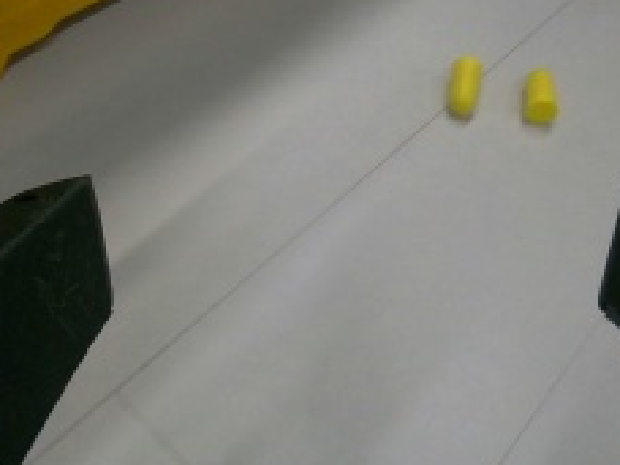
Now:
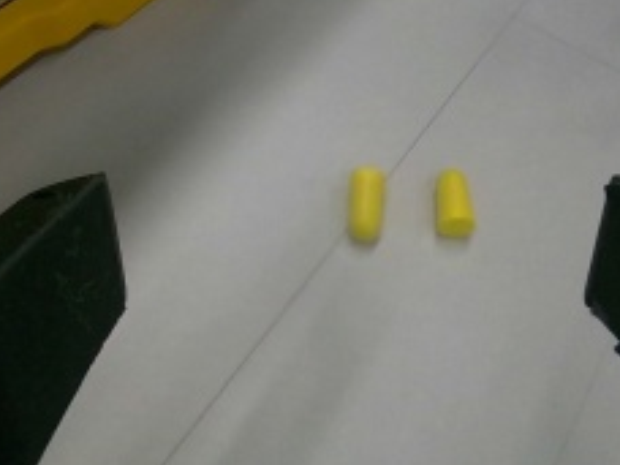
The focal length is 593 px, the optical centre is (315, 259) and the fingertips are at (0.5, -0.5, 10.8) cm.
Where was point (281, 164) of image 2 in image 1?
[393, 55]
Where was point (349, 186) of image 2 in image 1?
[452, 71]
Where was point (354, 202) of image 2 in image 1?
[455, 83]
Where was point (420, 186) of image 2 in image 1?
[511, 83]
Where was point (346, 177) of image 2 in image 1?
[449, 66]
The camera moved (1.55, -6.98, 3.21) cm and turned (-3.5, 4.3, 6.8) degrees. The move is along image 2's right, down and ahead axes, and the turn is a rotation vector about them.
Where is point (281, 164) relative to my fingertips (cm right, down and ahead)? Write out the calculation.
Match in image 1: (393, 55)
Lens distortion: small
With the camera's turn undone = (393, 55) rotated by (3.5, -4.3, -6.8) degrees = (322, 10)
Parallax in y = 10 − 164 = -154 px
Pixels from centre = 10 − 259 = -249 px
Depth = (focal length × move down − pixels from centre × move ahead) ÷ parallax = (593 × (-6.98) − (-249) × 3.21) ÷ (-154) = (-4139.14 − (-799.29)) ÷ (-154) = -3339.85 ÷ (-154) = 21.7 cm
Right of the camera = (x − centre x) × depth ÷ focal length = (281 − 315) × 21.7 ÷ 593 = -1.2 cm
Down from the camera = (y − centre y) × depth ÷ focal length = (164 − 259) × 21.7 ÷ 593 = -3.5 cm
Offset = (right, down, depth) − fingertips = (-1.2, -3.5, 21.7) − (0.5, -0.5, 10.8) = (-1.7, -3.0, 10.9) cm
Between the fingers? no
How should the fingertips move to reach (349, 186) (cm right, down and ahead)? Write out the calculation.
Match in image 1: (452, 71)
Lens distortion: small
With the camera's turn undone = (452, 71) rotated by (3.5, -4.3, -6.8) degrees = (383, 21)
Parallax in y = 21 − 186 = -165 px
Pixels from centre = 21 − 259 = -238 px
Depth = (focal length × move down − pixels from centre × move ahead) ÷ parallax = (593 × (-6.98) − (-238) × 3.21) ÷ (-165) = (-4139.14 − (-763.98)) ÷ (-165) = -3375.16 ÷ (-165) = 20.5 cm
Right of the camera = (x − centre x) × depth ÷ focal length = (349 − 315) × 20.5 ÷ 593 = 1.2 cm
Down from the camera = (y − centre y) × depth ÷ focal length = (186 − 259) × 20.5 ÷ 593 = -2.5 cm
Offset = (right, down, depth) − fingertips = (1.2, -2.5, 20.5) − (0.5, -0.5, 10.8) = (0.7, -2.0, 9.7) cm
Between the fingers? no
